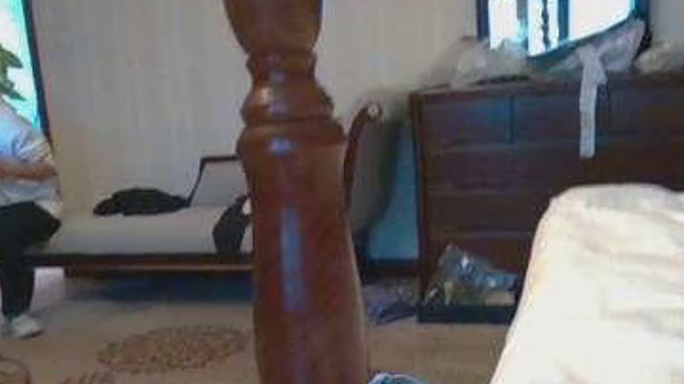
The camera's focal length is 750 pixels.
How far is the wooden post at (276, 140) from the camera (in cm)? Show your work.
Physical size ≈ 8.4 cm
Edges: (238, 144), (342, 134)
Size in pixels = sqrt((342 - 238)^2 + (144 - 134)^2) = 104 px
Distance = focal length * physical size / size in pixels = 750 * 8.4 / 104 = 60.6 cm
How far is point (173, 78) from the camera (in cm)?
388.2
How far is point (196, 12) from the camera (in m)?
3.753
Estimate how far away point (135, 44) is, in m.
3.906
